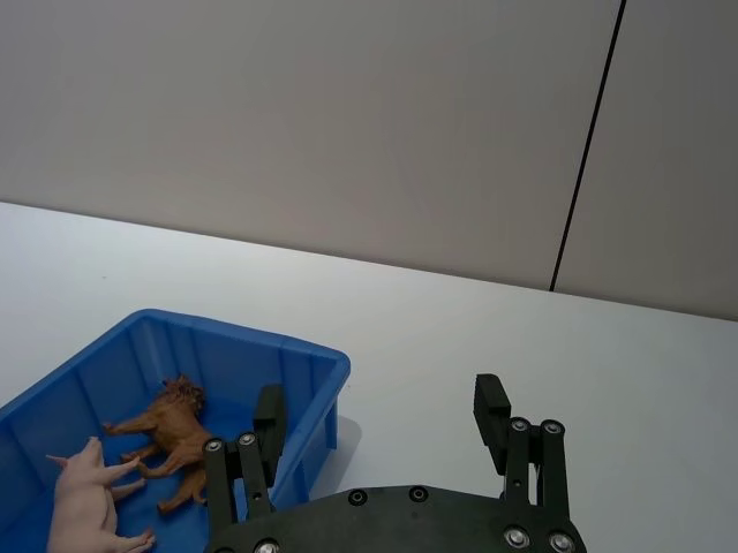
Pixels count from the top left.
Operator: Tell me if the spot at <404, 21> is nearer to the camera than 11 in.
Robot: Nope
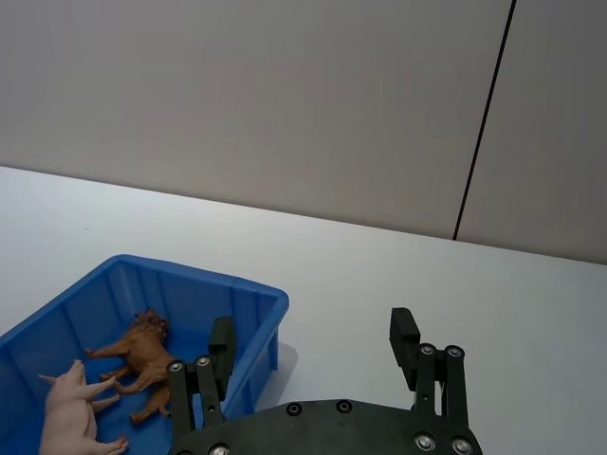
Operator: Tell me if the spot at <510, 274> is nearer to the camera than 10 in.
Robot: Nope
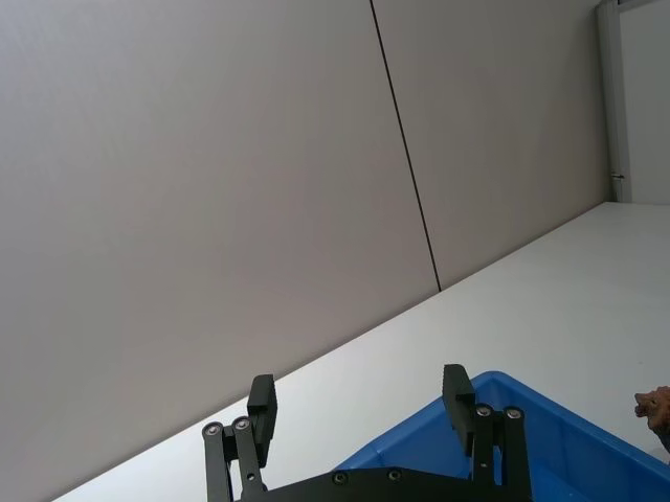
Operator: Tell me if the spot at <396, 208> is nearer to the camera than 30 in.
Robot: Yep
